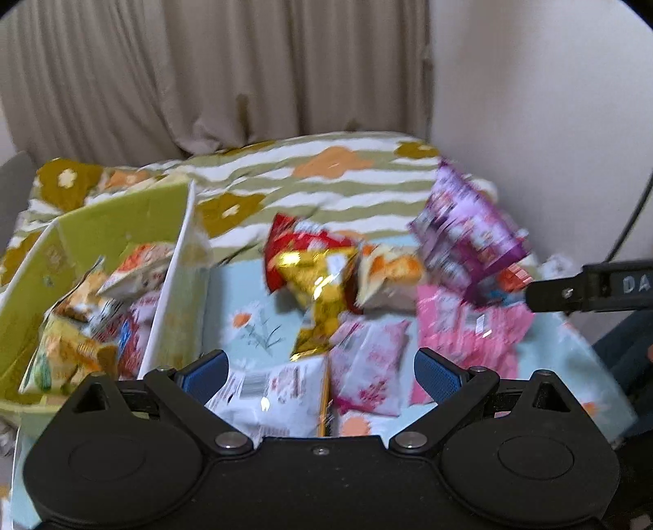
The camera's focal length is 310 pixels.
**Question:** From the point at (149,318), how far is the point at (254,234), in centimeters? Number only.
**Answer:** 52.5

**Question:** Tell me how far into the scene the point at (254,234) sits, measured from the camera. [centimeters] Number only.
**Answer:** 74.7

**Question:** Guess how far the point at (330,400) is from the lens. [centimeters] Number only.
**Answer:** 26.2

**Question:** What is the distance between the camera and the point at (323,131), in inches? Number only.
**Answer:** 54.4

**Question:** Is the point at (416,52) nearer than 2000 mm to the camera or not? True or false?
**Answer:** True.

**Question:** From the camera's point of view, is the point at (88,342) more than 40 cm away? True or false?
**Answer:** False.

